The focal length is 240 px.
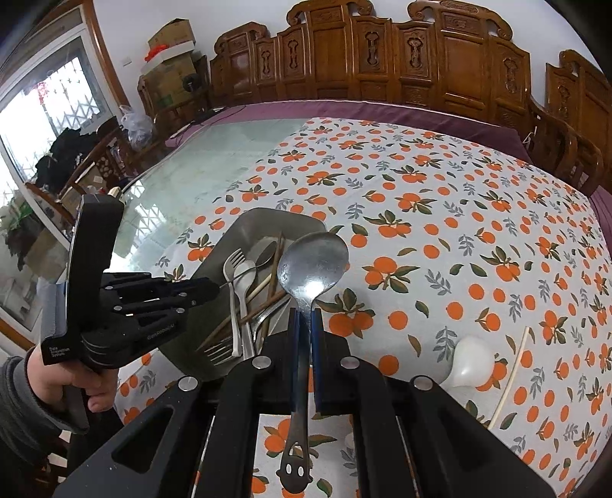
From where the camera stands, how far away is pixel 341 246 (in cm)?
14.2

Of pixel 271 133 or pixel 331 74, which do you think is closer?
pixel 271 133

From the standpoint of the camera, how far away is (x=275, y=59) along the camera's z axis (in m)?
1.09

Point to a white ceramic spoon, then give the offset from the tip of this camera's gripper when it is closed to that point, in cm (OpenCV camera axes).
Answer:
(469, 364), offset (15.1, 6.1, 3.3)

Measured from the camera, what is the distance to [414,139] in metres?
0.45

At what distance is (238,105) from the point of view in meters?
1.45

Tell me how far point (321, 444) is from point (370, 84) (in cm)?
135.1

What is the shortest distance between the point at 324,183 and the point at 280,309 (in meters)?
0.23

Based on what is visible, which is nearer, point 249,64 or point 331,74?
point 331,74

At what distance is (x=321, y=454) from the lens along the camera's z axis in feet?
0.52

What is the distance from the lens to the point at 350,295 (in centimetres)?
25.5

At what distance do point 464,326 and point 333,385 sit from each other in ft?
0.68

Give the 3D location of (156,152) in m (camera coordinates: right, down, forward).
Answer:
(-1.136, -0.810, 1.410)

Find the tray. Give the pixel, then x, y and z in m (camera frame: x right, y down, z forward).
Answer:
(214, 261), at (-0.109, 0.003, 0.271)

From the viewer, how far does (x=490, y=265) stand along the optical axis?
23.3 centimetres

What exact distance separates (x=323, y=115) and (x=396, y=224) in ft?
2.79

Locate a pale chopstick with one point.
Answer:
(510, 380)

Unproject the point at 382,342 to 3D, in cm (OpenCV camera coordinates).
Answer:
(7.8, 8.3, 21.6)

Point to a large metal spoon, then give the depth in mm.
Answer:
(314, 264), 139 mm

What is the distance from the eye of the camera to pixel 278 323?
25.0 cm
